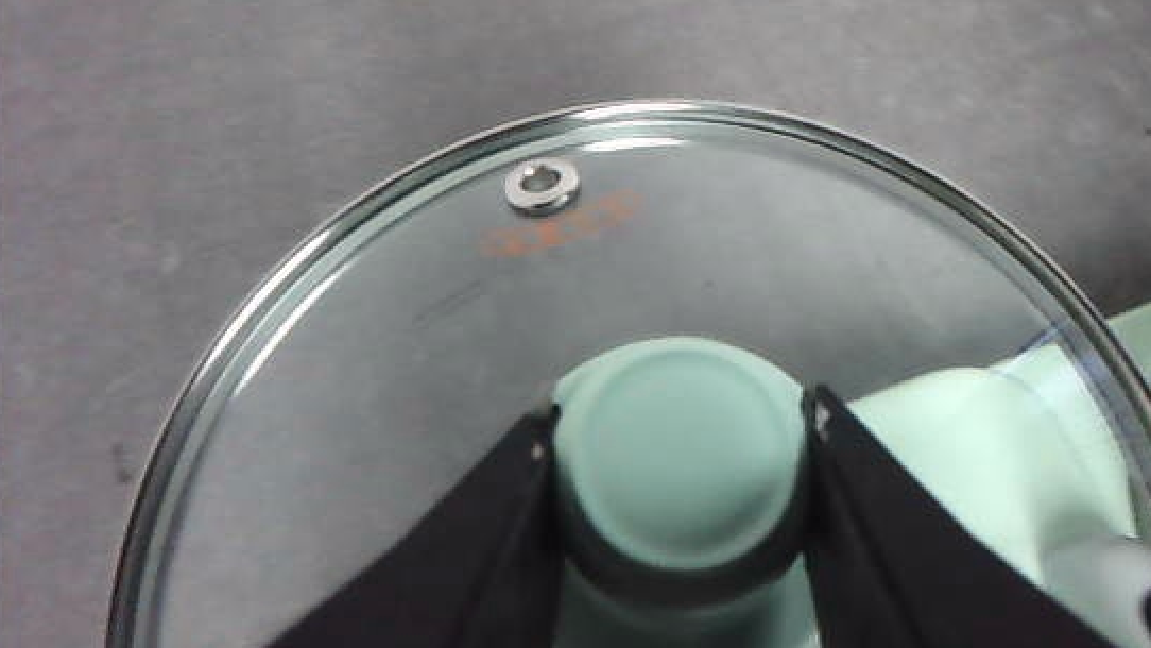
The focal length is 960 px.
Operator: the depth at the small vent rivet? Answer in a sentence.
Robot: The camera is 16.5 cm from the small vent rivet.
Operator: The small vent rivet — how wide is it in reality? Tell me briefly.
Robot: Probably around 1.3 cm.
